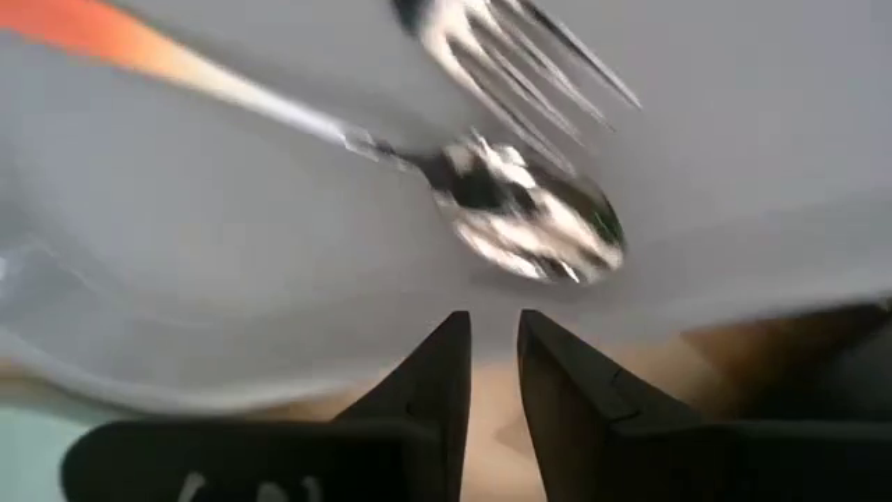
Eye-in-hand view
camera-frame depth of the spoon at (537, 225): 5.0in
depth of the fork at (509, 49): 4.6in
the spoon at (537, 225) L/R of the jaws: right
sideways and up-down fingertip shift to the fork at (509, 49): right by 0.2in, up by 2.5in
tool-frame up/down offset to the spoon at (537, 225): up by 0.7in
